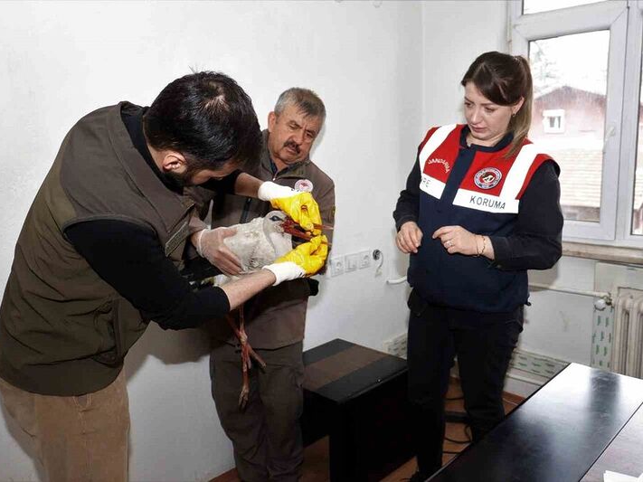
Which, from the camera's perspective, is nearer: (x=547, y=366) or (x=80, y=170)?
(x=80, y=170)

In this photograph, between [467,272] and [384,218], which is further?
[384,218]

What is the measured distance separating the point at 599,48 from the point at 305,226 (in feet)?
6.17

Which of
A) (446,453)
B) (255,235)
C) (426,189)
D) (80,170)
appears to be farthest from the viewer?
(446,453)

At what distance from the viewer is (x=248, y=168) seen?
1.21 m

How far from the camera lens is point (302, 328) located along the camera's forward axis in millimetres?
1933

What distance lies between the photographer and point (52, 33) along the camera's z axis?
1523mm

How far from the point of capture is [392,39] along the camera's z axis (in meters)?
2.75

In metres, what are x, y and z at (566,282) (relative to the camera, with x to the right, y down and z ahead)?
(1.24, 0.21, 2.62)

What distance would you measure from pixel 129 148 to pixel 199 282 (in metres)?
0.64

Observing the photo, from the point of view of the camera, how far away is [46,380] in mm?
1203

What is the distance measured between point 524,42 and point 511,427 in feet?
6.90

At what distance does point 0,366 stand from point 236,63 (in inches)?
51.5

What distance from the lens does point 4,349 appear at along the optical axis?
1.25 metres

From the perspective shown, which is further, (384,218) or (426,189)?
(384,218)

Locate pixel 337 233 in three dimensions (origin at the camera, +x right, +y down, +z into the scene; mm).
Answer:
(81, -36, 2570)

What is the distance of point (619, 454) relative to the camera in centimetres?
114

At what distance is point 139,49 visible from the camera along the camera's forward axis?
5.66 feet

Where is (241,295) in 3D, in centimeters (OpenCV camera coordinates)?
(-21, 14, 134)

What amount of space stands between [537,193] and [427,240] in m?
0.37

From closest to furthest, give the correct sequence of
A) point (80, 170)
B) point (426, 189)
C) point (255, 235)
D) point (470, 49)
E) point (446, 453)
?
point (80, 170), point (255, 235), point (426, 189), point (446, 453), point (470, 49)

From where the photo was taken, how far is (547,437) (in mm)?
1208

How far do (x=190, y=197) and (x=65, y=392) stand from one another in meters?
0.55
